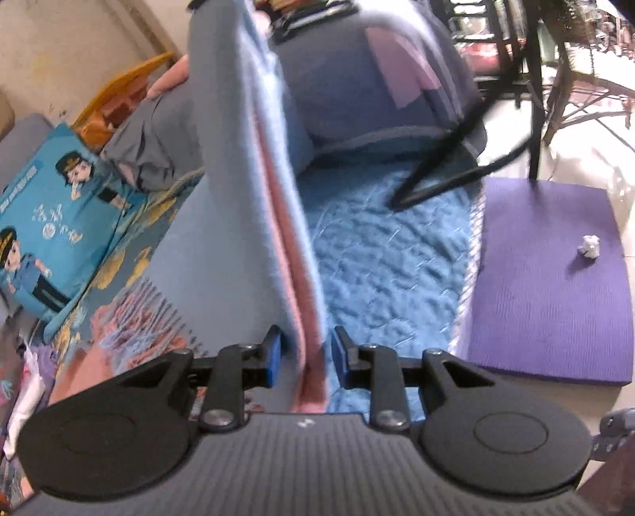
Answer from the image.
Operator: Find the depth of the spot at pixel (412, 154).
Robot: The depth of the spot at pixel (412, 154) is 30.5 centimeters.
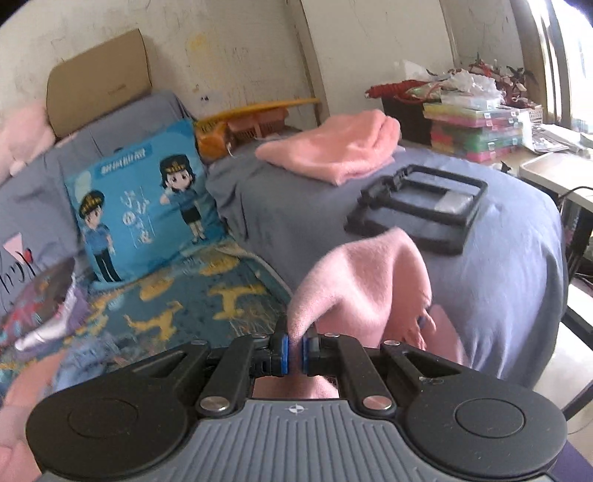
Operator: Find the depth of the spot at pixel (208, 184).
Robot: The depth of the spot at pixel (208, 184) is 59.5 centimeters.
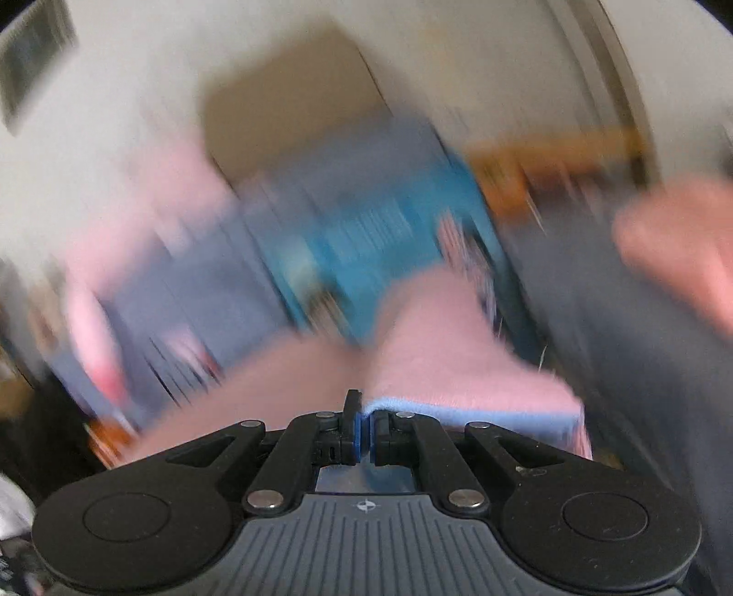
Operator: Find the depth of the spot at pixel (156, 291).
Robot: The depth of the spot at pixel (156, 291) is 67.6 centimeters.
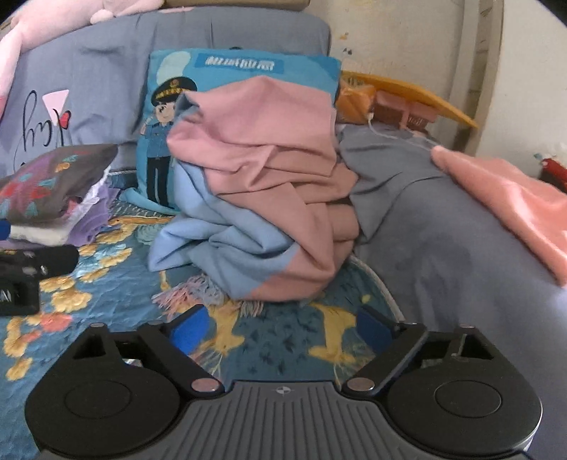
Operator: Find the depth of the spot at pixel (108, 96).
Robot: The depth of the spot at pixel (108, 96) is 42.9 centimeters.
